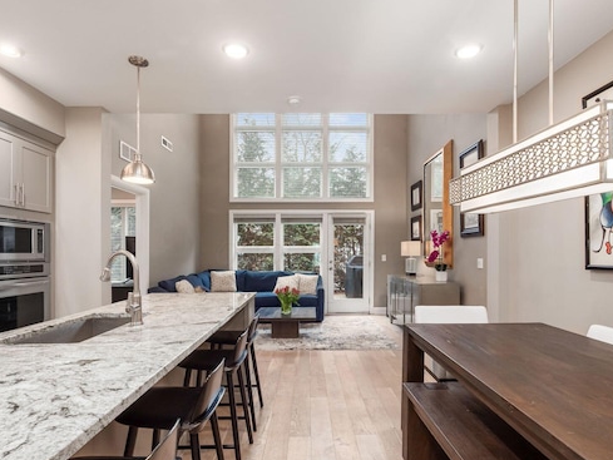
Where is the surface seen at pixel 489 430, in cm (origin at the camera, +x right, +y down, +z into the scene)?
(83, 91, 168)

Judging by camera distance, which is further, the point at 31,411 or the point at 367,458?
the point at 367,458

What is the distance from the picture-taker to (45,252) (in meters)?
3.34

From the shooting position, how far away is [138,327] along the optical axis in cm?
179

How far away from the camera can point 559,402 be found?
1.17 meters

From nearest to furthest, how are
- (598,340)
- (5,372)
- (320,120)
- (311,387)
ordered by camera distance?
(5,372) → (598,340) → (311,387) → (320,120)

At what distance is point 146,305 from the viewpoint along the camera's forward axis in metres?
2.57

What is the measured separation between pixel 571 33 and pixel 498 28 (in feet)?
1.60

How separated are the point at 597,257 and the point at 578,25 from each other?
1.42 meters

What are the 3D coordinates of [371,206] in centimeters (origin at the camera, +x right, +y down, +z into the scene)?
(130, -45, 766)

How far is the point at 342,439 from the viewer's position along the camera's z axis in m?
2.38

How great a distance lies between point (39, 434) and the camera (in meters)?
0.74

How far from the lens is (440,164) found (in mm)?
5506

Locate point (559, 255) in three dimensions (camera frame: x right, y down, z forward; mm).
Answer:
(1883, 196, 2870)

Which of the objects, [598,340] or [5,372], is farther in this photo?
[598,340]

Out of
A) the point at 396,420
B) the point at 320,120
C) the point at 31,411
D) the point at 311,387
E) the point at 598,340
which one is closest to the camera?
the point at 31,411

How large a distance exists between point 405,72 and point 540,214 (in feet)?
5.13

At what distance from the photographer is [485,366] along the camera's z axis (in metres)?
1.53

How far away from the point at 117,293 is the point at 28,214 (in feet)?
7.70

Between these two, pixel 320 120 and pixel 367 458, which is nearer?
pixel 367 458

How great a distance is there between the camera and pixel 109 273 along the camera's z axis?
203 centimetres

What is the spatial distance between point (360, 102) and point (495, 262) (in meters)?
1.96

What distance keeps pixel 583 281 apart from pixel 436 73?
5.95 feet
